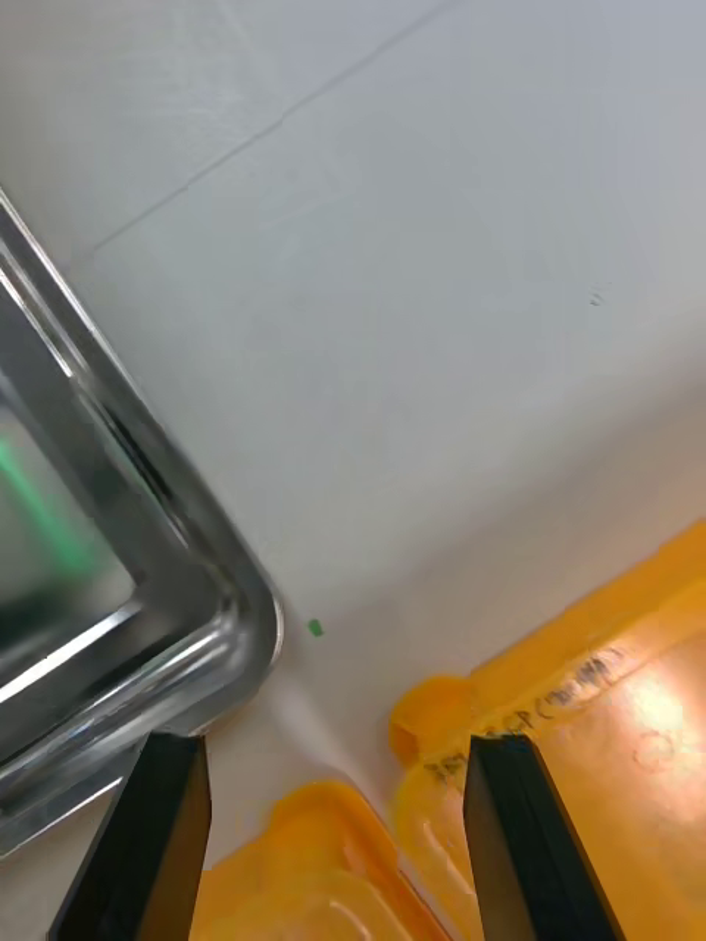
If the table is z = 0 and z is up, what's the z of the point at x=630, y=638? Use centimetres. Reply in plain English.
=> It's 6.8 centimeters up.
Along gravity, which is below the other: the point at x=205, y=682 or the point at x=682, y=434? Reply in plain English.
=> The point at x=682, y=434 is lower.
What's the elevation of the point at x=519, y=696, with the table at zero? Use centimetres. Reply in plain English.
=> It's 6.9 centimeters up.
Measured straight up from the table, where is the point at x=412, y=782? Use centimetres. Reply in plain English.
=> It's 6.9 centimeters up.
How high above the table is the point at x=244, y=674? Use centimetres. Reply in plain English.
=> It's 2.8 centimeters up.
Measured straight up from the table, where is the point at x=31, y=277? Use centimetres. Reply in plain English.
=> It's 0.0 centimeters up.
